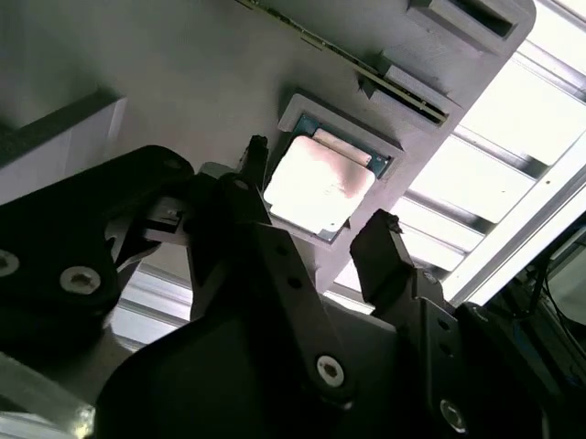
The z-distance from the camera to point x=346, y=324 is 3.2 inches.
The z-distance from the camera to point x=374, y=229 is 5.7 inches.
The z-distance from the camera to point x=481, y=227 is 8.2 inches.
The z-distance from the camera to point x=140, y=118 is 6.8 inches.
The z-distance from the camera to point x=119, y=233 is 3.3 inches.
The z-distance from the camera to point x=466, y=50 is 6.0 inches.
